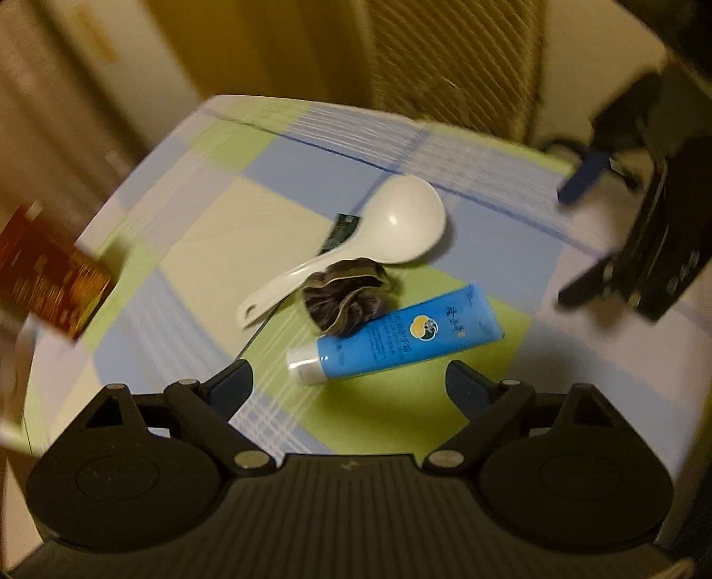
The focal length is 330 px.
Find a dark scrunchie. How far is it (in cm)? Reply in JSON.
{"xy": [347, 298], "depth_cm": 19.9}
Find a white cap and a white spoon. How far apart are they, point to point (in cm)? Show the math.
White cap: at (305, 364), depth ≈ 20.1 cm
White spoon: at (400, 222), depth ≈ 23.8 cm
Gap across the image ≈ 11.5 cm
Depth gap = 23.8 - 20.1 = 3.7 cm
Total distance = √(gap across the image² + depth gap²) = √(11.5² + 3.7²) = 12.1 cm
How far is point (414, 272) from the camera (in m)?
0.242
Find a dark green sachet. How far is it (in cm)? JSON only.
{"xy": [340, 229], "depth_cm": 27.6}
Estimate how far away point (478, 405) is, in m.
0.108
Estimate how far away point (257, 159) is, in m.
0.378
